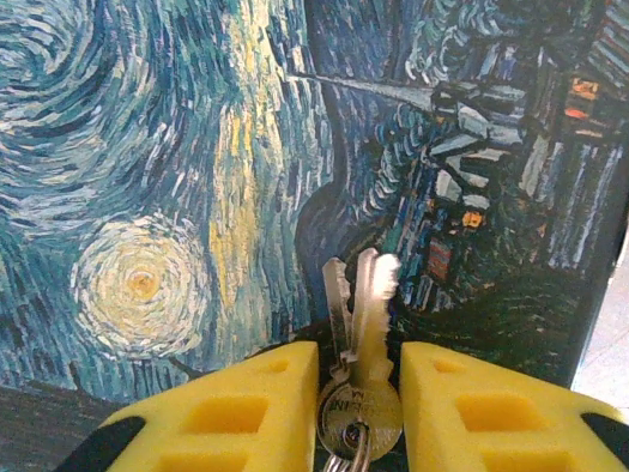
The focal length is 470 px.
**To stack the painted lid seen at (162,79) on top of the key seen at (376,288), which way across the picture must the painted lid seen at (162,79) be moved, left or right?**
right

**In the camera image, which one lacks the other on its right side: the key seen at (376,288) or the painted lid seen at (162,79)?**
the key

